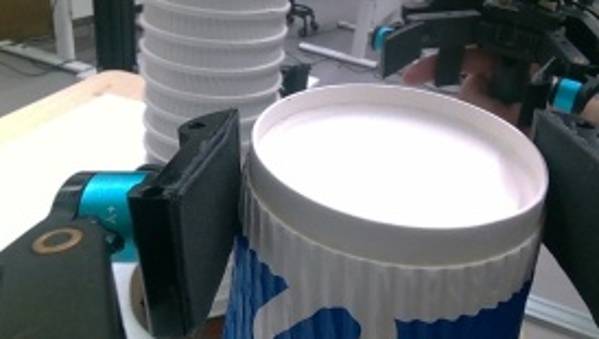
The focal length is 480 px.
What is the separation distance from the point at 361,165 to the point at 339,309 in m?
0.026

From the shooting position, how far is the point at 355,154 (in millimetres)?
93

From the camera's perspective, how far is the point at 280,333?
87 mm

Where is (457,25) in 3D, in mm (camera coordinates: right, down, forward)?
(96, -87, 275)

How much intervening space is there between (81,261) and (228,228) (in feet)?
0.105

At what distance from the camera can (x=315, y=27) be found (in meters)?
3.218

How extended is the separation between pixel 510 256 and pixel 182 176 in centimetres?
5.5

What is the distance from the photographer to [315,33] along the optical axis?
10.513 ft

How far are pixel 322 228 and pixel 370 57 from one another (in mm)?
2940

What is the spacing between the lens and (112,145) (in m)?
0.529

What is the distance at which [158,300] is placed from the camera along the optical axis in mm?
79

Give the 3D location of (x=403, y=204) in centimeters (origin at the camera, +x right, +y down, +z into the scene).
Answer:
(1.8, 0.6, 8.1)

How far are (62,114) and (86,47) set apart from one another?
6.545ft

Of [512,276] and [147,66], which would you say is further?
[147,66]

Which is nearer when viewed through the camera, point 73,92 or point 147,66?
point 147,66

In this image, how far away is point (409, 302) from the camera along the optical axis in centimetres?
7.6

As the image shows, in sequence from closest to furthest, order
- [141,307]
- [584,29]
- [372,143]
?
[372,143], [584,29], [141,307]

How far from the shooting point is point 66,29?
212.7cm

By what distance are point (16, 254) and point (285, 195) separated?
38 millimetres

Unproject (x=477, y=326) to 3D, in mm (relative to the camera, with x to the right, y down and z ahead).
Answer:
(31, 27, 80)

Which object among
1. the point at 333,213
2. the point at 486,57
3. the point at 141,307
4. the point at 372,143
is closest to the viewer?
the point at 333,213

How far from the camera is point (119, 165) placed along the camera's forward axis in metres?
0.498

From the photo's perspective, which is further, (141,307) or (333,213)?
(141,307)
